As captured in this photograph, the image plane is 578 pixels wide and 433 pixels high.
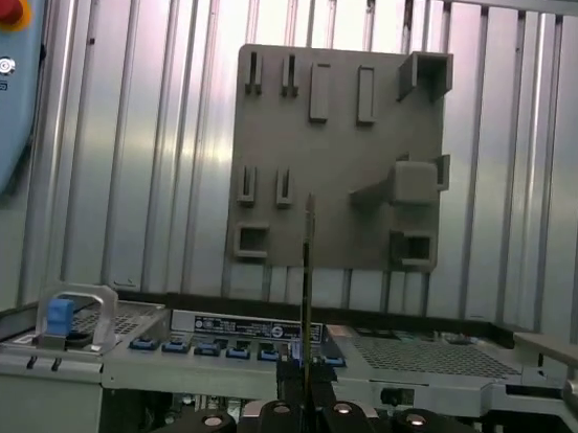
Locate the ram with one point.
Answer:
(309,268)

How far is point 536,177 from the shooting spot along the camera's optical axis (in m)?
0.430

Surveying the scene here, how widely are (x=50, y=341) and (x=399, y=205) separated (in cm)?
23.2

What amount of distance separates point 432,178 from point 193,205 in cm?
23.1

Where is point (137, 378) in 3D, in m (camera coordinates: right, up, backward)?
(-0.087, -0.093, -0.234)

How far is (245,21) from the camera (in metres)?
0.420

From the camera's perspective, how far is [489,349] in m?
0.352

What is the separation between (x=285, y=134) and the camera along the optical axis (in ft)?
1.342

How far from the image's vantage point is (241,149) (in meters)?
0.407

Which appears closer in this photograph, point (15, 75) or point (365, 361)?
point (365, 361)

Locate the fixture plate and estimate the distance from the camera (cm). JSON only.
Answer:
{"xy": [340, 162], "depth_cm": 41.1}

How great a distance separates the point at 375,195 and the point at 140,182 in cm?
23.0

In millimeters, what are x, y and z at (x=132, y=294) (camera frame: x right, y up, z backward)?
(-152, -76, -397)

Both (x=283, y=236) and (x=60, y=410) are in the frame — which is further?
(x=283, y=236)

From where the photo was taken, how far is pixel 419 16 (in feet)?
1.414

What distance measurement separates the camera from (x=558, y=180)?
43.2cm

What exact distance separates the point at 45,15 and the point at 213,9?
16.4 centimetres

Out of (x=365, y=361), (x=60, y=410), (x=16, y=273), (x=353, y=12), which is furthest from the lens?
(x=353, y=12)

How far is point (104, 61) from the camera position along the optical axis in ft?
1.340
